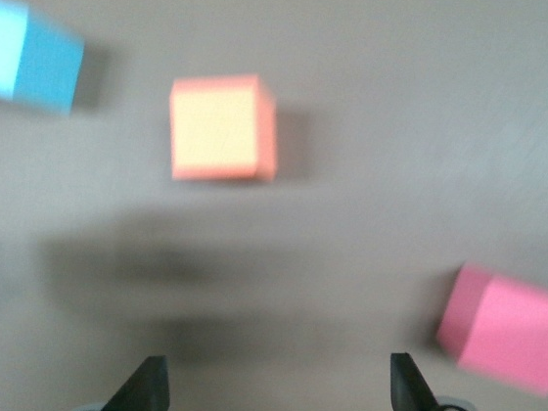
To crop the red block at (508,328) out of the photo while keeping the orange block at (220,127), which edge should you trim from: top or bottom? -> bottom
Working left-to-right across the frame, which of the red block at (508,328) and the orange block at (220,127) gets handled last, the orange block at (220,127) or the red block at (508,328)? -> the red block
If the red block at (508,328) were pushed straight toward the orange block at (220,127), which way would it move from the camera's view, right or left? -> left
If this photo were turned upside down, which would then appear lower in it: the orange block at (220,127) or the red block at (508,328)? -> the orange block
